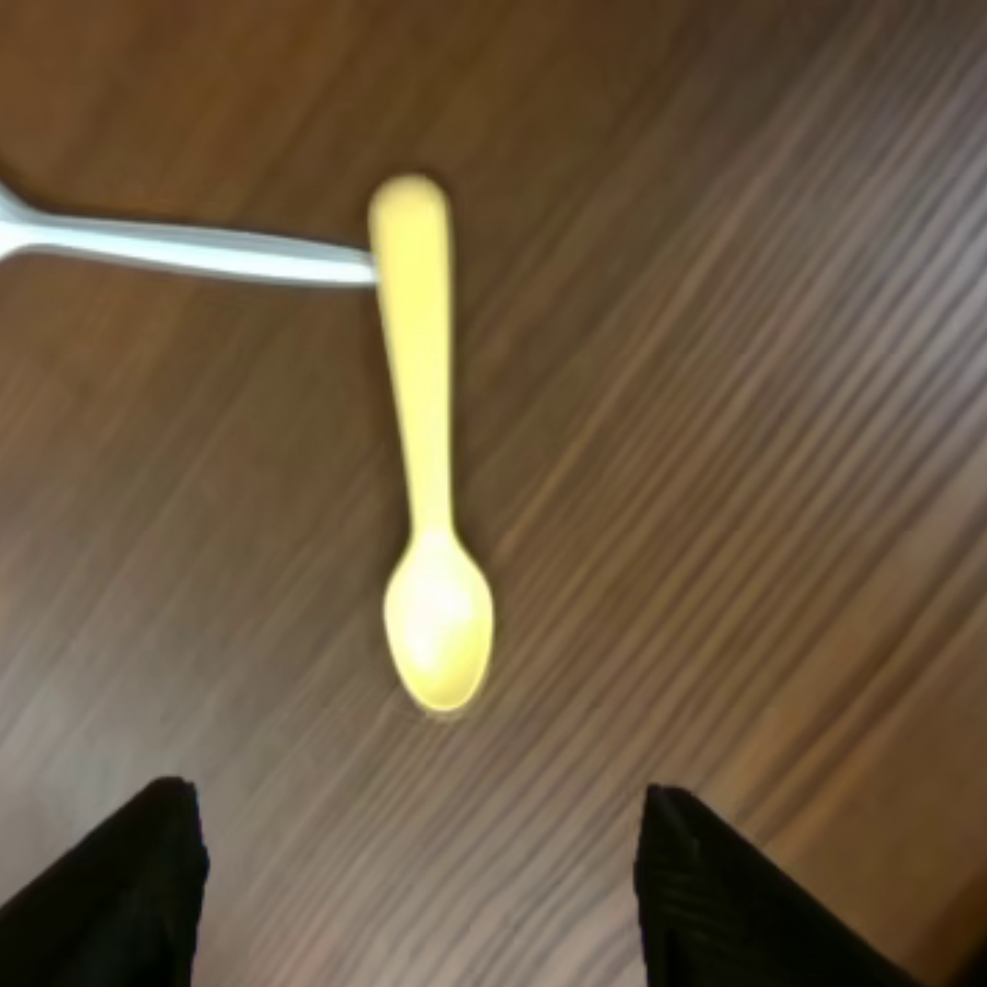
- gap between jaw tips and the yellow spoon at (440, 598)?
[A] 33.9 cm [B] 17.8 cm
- [B] 17.8 cm
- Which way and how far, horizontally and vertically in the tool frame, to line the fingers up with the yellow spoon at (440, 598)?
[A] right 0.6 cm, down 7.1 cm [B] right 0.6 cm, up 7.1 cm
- [A] right 0.6 cm, down 7.1 cm
